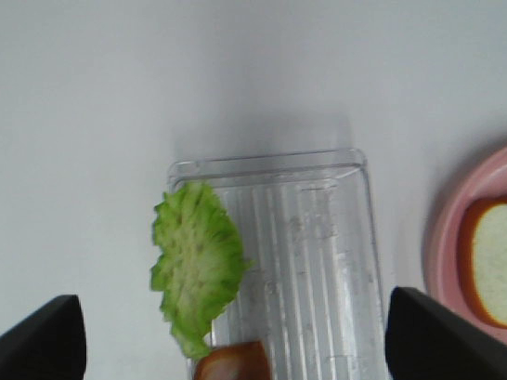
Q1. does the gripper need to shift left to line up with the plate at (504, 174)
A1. No

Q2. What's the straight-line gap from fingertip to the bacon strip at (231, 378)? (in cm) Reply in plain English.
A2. Straight-line range from the fingertips to the bacon strip at (231, 378): 23.7 cm.

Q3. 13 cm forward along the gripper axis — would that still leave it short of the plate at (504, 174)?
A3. Yes

